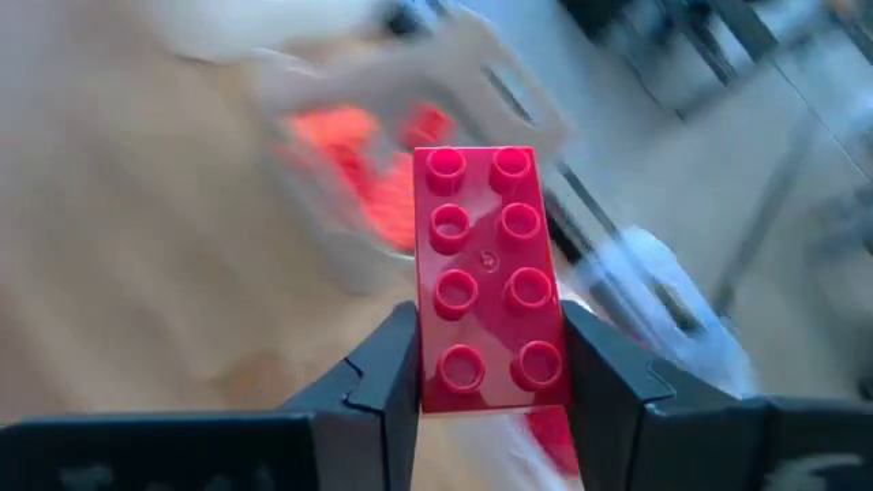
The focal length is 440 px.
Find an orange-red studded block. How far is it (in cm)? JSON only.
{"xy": [489, 308], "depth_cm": 9.4}
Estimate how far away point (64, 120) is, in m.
0.24
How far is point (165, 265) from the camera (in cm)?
23.4
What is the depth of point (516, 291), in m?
0.10
